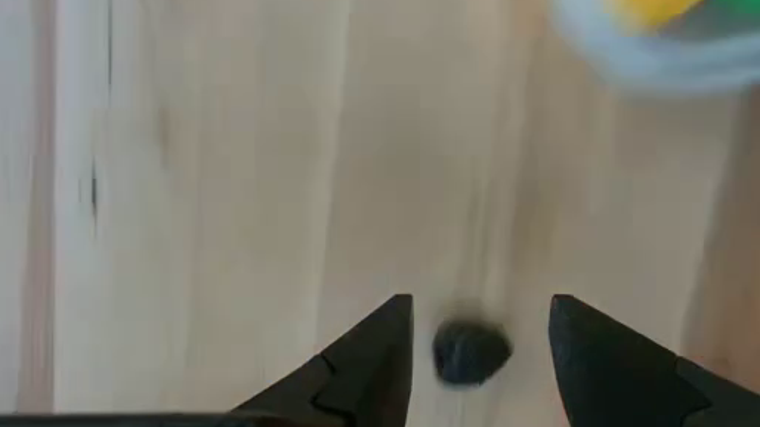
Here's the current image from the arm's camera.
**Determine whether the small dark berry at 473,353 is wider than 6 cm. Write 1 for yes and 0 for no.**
0

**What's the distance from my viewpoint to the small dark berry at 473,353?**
Approximately 16.6 cm.

